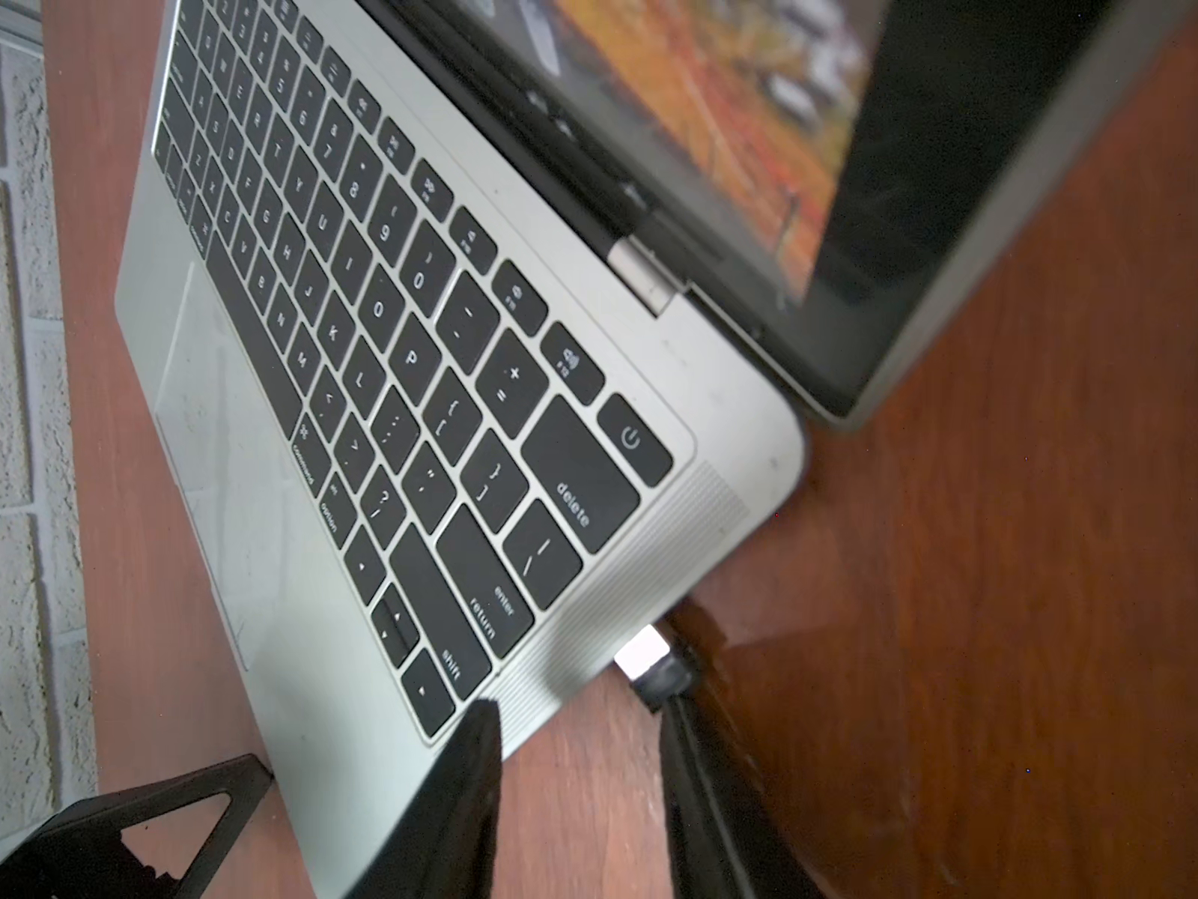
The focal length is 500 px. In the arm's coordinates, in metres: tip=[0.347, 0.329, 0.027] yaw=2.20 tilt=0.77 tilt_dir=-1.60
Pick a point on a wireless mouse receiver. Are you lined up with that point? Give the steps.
Wireless mouse receiver: at (651, 656)
Where the gripper would land if lowered straight down: (629, 705)
Error right in the image ≈ 0.007 m
Error up in the image ≈ 0.012 m
Image right, in the arm's axes = (cos(yaw), sin(yaw)) = (cos(2.20), sin(2.20)) = (-0.589, 0.808)
Image up, in the arm's axes = (-sin(yaw), cos(yaw)) = (-0.808, -0.589)
Move = error right × image right + error up × image up = 0.007 × (-0.589, 0.808) + 0.012 × (-0.808, -0.589) = (-0.014, -0.001) m
New position = tip + move = (0.347, 0.329) + (-0.014, -0.001) = (0.333, 0.328) m
Distance to move = √((-0.014)² + (-0.001)²) = 0.014 m
Lined up (within 0.02 m)? 0.014 < 0.02, so yes
